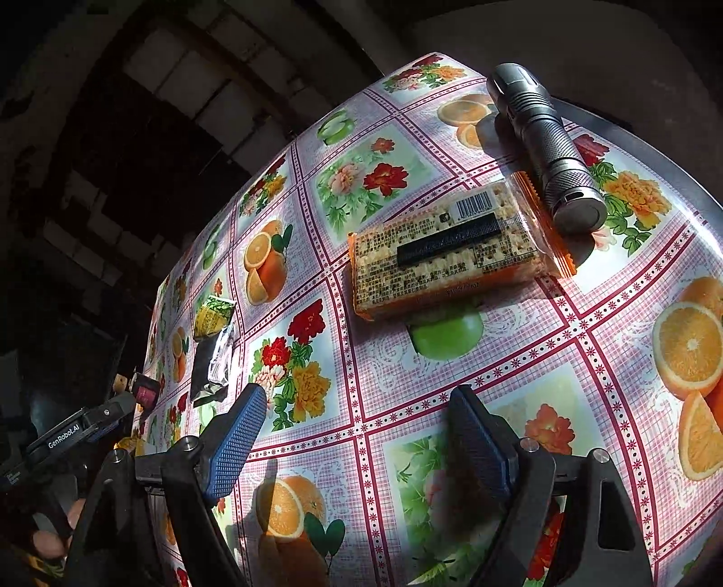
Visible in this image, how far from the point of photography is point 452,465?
105mm

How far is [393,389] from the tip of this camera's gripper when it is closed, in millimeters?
24

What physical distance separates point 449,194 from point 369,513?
0.19 metres

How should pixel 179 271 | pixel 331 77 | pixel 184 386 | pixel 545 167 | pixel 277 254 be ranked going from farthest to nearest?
pixel 331 77, pixel 179 271, pixel 184 386, pixel 277 254, pixel 545 167

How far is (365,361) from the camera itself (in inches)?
6.45

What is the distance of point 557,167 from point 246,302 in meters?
0.28

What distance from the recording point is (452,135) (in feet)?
0.61

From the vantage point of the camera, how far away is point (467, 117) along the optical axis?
0.596 feet

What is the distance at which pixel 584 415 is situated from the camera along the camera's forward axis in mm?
78

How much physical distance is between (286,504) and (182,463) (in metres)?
0.12

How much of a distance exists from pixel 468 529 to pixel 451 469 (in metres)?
0.03

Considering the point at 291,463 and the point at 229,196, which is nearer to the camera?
the point at 291,463

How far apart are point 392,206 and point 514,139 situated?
0.11 metres

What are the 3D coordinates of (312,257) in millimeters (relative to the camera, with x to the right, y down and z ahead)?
(-37, -45, 226)

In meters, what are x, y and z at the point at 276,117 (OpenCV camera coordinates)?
(-0.612, -1.474, 1.663)

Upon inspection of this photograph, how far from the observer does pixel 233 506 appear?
0.17m

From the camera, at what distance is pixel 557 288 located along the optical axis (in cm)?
11.0

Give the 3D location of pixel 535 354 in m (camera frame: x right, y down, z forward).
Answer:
(0.080, 0.019, 0.105)

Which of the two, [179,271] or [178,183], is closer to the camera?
[179,271]

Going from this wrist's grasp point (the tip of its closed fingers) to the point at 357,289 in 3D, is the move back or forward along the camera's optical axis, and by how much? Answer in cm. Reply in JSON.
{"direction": "forward", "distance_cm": 3.5}

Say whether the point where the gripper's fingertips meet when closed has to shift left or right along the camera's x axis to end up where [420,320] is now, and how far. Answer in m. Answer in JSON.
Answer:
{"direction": "right", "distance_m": 0.035}

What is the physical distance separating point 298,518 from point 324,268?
183 mm

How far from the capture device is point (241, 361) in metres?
0.25

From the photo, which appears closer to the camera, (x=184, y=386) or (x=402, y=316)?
(x=402, y=316)

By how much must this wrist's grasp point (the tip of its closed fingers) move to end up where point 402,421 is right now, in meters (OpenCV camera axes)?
(0.022, 0.019, 0.002)

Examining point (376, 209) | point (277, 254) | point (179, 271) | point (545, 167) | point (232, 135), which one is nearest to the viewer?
point (545, 167)

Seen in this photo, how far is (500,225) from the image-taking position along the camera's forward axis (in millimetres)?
120
